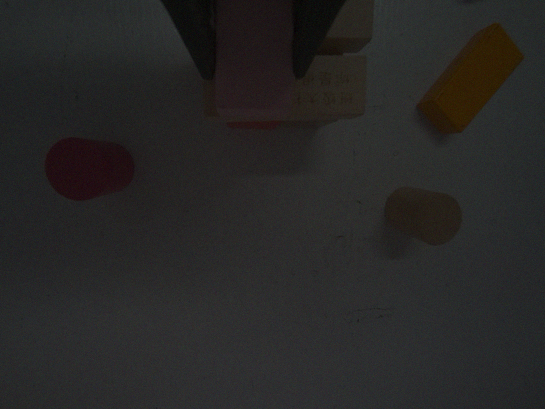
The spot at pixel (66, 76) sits 120 mm from the camera.
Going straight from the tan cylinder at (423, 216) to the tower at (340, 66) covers 92 mm.
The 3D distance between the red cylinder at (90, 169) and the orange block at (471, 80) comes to 220 mm.
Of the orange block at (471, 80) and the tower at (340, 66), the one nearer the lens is the tower.
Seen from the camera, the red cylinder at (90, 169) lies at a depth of 106 mm.
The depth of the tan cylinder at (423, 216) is 137 mm.
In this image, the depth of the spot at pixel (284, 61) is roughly 79 mm.
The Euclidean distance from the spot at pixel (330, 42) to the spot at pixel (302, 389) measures 219 mm.
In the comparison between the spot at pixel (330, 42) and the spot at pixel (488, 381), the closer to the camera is the spot at pixel (330, 42).
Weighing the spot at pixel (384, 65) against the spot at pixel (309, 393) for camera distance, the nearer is the spot at pixel (384, 65).
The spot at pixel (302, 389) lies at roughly 185 mm from the camera.
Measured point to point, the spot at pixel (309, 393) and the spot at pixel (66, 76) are 262 mm apart.
